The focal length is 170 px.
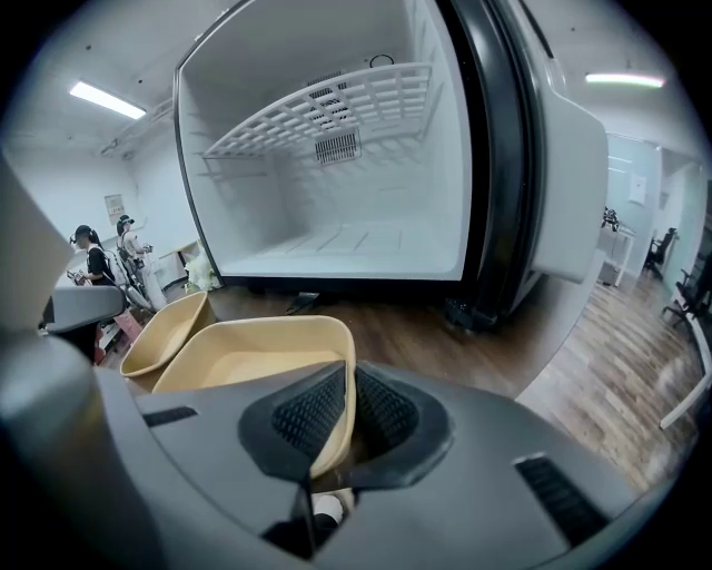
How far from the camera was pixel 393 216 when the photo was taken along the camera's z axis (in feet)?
1.110

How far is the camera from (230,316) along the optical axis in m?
0.238

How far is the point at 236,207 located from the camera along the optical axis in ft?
0.929

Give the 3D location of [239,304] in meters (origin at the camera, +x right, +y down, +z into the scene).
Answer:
(-0.204, 0.042, 0.268)

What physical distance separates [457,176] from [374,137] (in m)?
0.249

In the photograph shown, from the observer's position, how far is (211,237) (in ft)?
0.807

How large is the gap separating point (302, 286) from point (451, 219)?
19.8 centimetres

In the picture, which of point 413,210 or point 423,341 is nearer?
point 423,341

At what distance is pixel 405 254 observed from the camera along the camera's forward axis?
0.208 meters

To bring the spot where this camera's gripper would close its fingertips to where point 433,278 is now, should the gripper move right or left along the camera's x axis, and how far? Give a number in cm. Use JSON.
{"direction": "right", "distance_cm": 9.0}

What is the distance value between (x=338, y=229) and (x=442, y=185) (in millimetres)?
243

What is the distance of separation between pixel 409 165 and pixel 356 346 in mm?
331

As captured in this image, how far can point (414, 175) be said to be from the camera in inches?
11.28

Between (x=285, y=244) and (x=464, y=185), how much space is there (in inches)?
12.90

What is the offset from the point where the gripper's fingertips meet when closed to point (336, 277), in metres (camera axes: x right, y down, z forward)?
(-0.013, -0.057, 0.093)

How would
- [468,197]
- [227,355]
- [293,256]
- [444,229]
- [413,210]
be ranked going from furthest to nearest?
1. [413,210]
2. [293,256]
3. [444,229]
4. [227,355]
5. [468,197]

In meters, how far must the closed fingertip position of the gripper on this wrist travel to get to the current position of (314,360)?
0.051

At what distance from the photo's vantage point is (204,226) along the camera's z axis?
0.754 feet

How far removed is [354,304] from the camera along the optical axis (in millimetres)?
224

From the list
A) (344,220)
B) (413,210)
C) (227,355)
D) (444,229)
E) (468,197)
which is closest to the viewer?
(468,197)

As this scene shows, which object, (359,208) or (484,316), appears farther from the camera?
(359,208)

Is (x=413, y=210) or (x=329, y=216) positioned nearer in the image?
(x=413, y=210)

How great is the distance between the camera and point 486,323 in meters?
0.123

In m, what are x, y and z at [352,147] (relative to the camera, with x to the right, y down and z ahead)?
(-0.002, -0.274, 0.292)

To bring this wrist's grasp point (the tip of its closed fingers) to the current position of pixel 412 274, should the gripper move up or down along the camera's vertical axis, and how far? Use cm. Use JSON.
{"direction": "up", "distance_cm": 6.0}

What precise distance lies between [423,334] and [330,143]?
392mm

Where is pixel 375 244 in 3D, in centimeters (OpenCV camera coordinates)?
(3.5, -5.7, 25.6)
